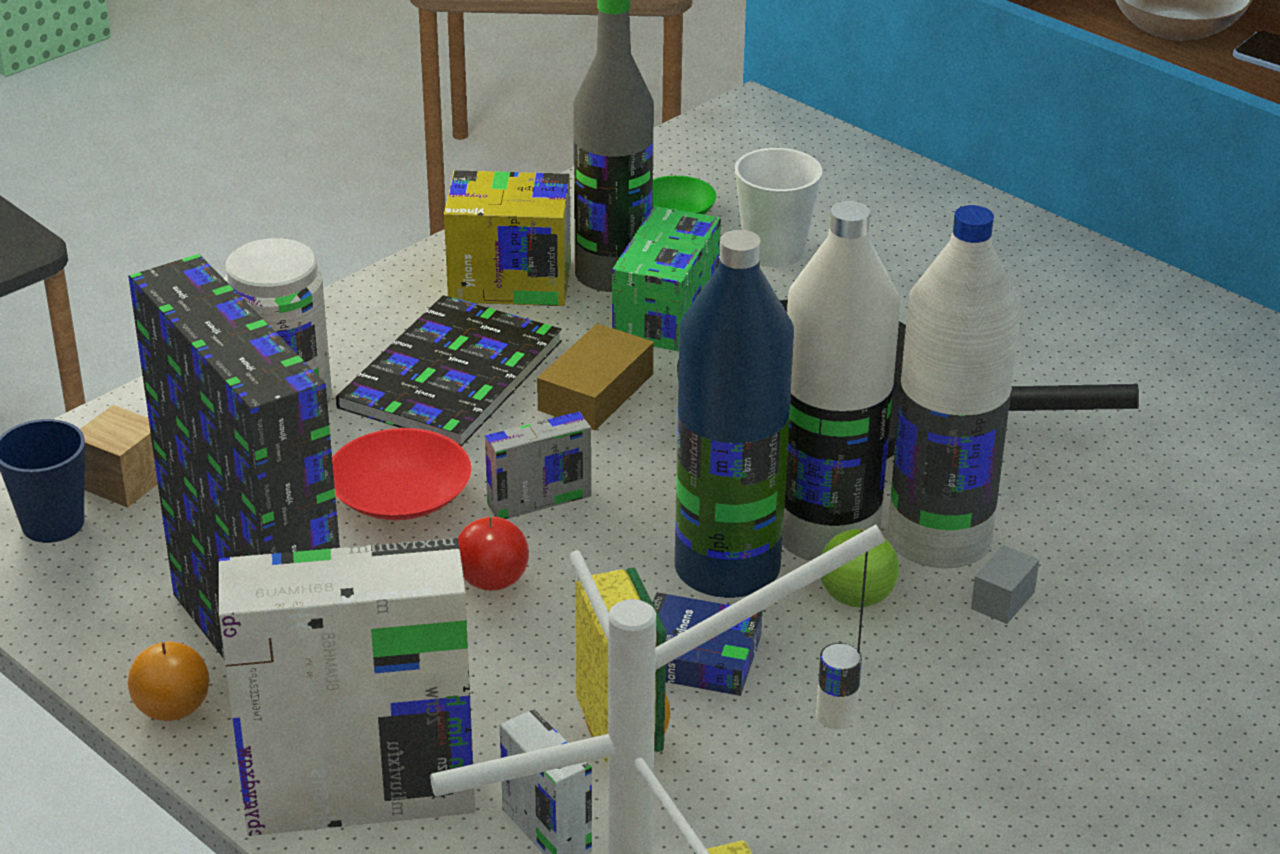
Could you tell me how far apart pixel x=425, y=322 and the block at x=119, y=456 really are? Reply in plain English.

Straight line: 1.2 feet.

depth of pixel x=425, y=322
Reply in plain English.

The depth is 7.1 feet.

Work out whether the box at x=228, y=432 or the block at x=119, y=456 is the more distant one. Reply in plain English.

The block is deeper.

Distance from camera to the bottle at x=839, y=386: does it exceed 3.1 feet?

Yes

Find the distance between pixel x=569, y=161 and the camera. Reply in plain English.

That's 13.3 feet.

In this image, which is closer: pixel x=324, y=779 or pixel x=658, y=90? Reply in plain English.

Pixel x=324, y=779 is closer.

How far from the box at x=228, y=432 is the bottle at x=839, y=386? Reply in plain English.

1.6 feet

